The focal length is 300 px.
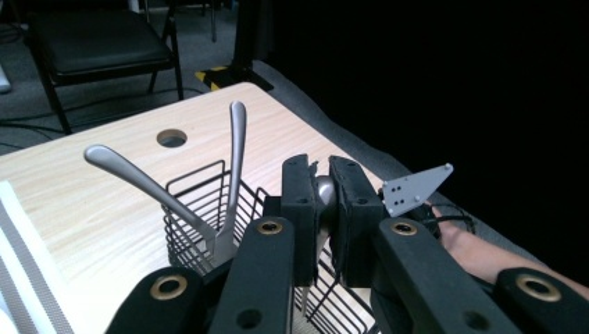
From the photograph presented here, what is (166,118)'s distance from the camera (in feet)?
1.785

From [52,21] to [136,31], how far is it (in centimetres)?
26.7

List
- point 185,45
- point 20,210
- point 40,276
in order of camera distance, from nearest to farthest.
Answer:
point 40,276
point 20,210
point 185,45

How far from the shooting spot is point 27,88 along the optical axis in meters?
1.424

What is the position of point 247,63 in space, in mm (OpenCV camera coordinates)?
(-265, -588, 1708)

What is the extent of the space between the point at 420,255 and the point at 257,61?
6.719 ft

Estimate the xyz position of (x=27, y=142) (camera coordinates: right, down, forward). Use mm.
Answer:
(-1080, -99, 1207)

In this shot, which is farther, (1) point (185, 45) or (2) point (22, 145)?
(1) point (185, 45)

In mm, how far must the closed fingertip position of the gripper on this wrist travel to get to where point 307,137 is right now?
488

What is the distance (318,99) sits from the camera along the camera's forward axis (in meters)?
1.589

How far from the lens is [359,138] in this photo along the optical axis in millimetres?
1499

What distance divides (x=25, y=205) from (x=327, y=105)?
1.336m

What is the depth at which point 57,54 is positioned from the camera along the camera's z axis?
934 mm

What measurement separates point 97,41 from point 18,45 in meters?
1.044

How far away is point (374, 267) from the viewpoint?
0.080 m

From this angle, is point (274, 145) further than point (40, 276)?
Yes

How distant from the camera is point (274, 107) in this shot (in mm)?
643

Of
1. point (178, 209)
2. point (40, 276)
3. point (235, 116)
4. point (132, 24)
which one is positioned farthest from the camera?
point (132, 24)

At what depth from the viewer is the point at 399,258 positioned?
0.200 ft

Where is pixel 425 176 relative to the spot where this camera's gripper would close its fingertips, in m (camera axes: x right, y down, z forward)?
(0.141, 0.003, 0.232)

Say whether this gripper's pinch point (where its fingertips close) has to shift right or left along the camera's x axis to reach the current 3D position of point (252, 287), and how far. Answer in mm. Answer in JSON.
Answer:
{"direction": "left", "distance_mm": 17}

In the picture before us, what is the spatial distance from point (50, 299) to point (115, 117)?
127.8 centimetres

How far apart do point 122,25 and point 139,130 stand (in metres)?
0.881

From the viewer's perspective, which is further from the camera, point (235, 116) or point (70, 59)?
point (70, 59)

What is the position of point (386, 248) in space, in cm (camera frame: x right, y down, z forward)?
(2.1, 1.8, 6.7)

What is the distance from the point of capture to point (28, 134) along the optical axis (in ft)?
4.062

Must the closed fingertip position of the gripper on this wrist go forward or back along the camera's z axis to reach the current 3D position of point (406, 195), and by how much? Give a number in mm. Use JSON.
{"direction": "forward", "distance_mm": 233}
